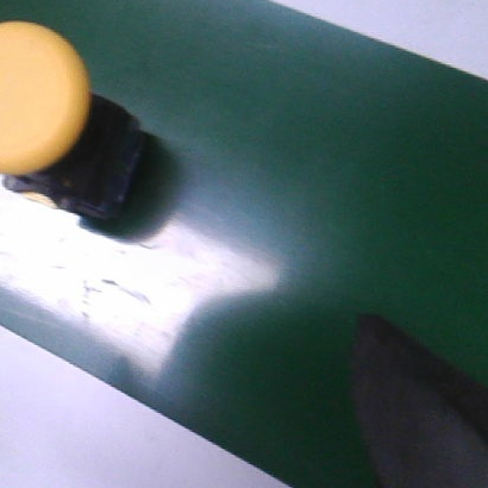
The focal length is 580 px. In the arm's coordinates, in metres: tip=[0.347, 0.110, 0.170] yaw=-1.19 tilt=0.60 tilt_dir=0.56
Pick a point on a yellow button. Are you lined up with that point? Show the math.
Yellow button: at (12, 91)
Going straight down, the gripper lands at: (211, 359)
Gap right in the picture ≈ -0.037 m
Gap up in the picture ≈ 0.061 m
Picture right, in the arm's axes = (cos(yaw), sin(yaw)) = (cos(-1.19), sin(-1.19)) = (0.372, -0.928)
Picture up, in the arm's axes = (-sin(yaw), cos(yaw)) = (0.928, 0.372)
Move = gap right × picture right + gap up × picture up = -0.037 × (0.372, -0.928) + 0.061 × (0.928, 0.372) = (0.043, 0.057) m
Target = tip + move = (0.347, 0.110) + (0.043, 0.057) = (0.390, 0.167) m
Length of the move = √(0.043² + 0.057²) = 0.071 m
Lined up (within 0.02 m)? 0.071 ≥ 0.02, so no
